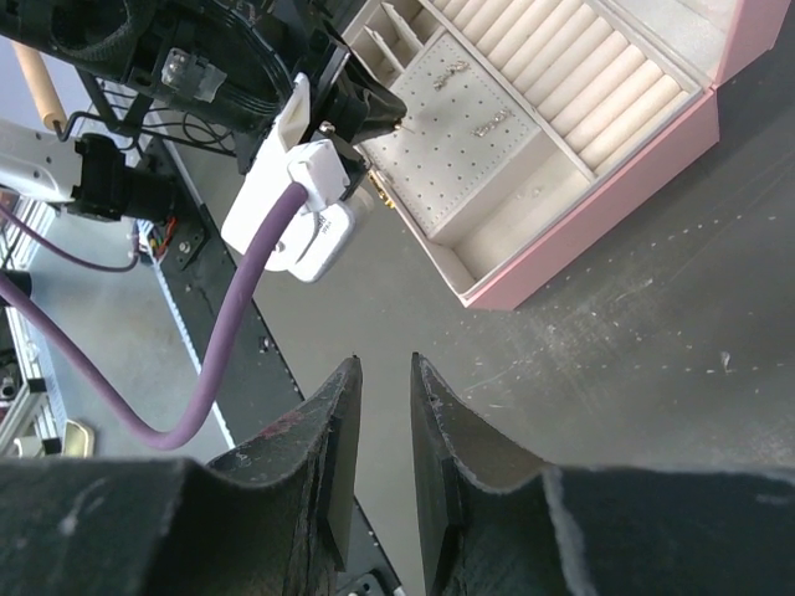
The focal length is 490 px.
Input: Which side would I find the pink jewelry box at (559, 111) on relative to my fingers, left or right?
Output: right
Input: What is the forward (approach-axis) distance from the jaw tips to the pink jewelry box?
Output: 7.5 inches
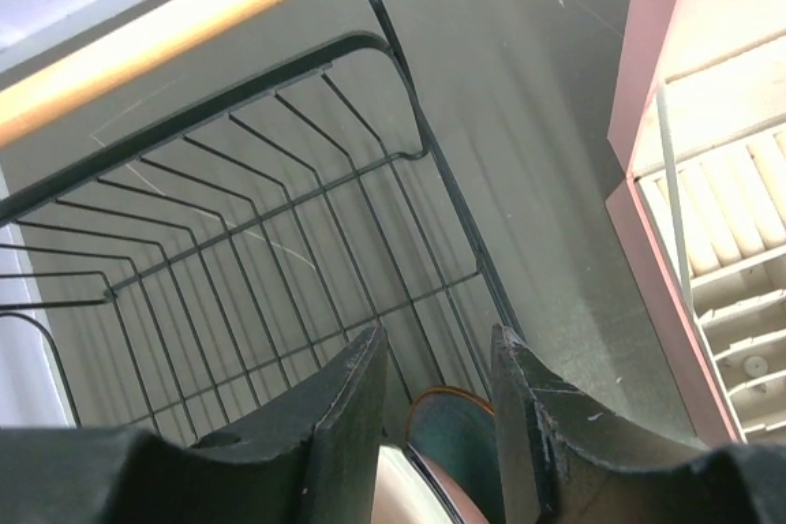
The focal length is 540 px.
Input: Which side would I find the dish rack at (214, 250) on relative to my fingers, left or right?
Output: left
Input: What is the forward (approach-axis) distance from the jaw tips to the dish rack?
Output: 7.5 inches
